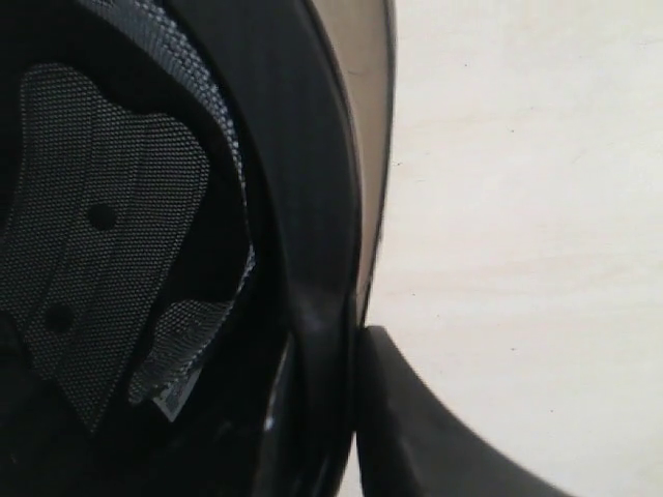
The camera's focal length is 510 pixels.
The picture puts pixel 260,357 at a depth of ten centimetres.
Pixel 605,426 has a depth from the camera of twenty-eight centimetres.
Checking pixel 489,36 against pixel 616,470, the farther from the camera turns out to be pixel 616,470.
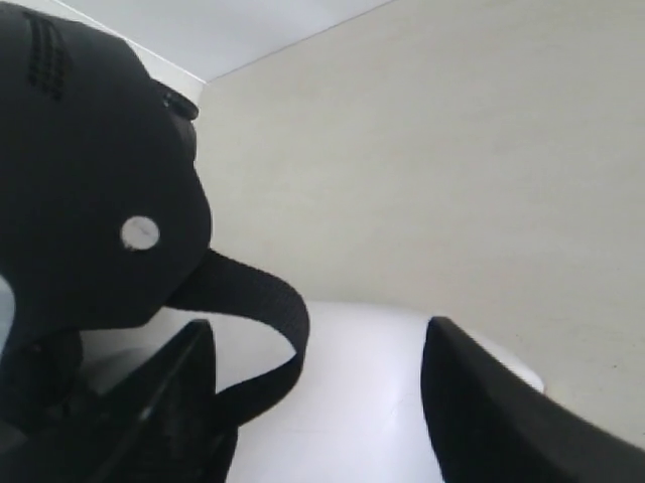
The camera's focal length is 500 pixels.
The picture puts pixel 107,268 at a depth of twelve centimetres.
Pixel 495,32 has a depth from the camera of forty-four centimetres.
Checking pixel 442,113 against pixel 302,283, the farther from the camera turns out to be pixel 302,283.
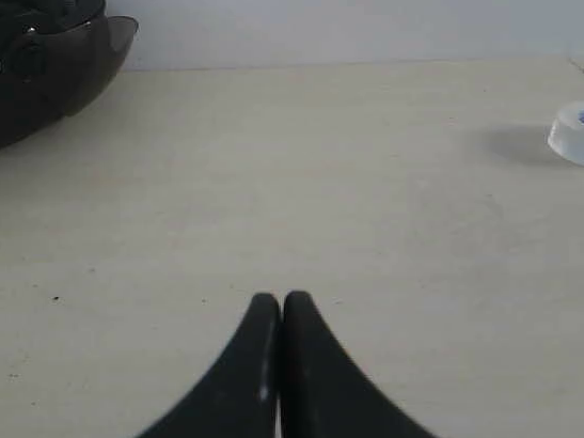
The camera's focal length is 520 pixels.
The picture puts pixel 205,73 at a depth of sixty-five centimetres.
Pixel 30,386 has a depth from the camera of thirty centimetres.
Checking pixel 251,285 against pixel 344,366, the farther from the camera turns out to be pixel 251,285.
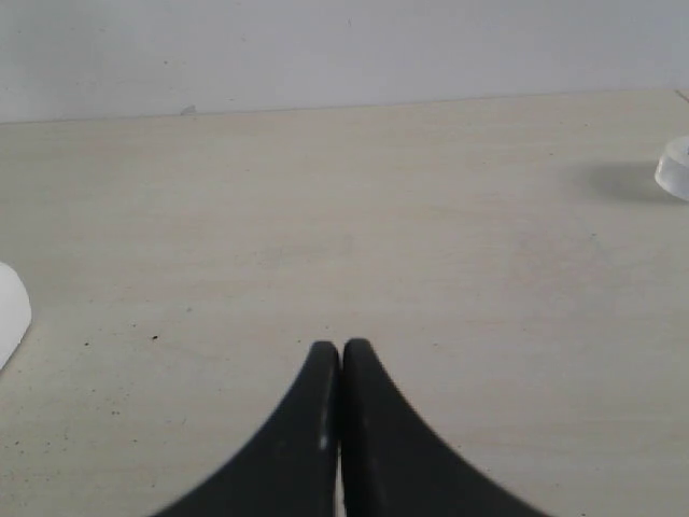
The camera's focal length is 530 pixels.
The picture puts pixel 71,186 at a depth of fifty-five centimetres.
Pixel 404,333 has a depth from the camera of thirty-five centimetres.
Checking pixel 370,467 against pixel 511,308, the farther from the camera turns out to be pixel 511,308.
